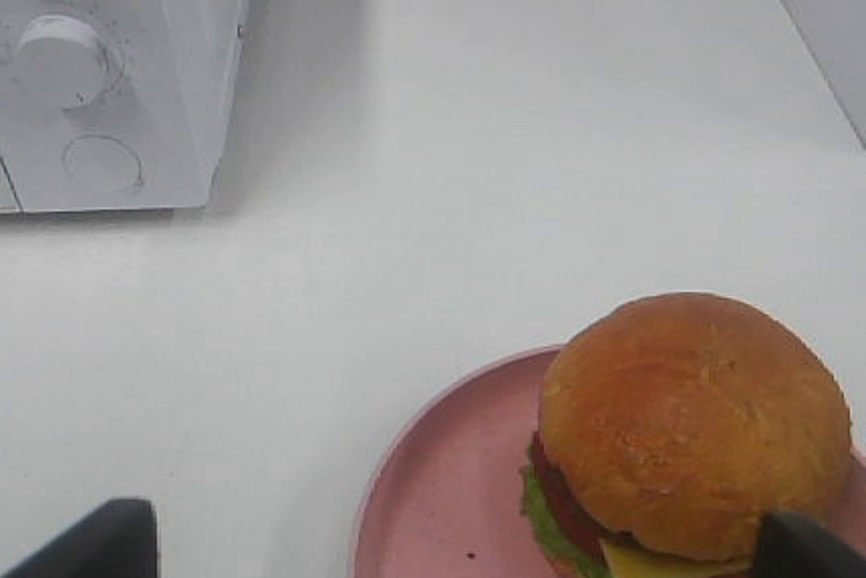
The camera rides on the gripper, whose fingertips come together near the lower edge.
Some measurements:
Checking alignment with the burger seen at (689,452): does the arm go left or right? right
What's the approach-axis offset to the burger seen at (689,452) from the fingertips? 176 millimetres
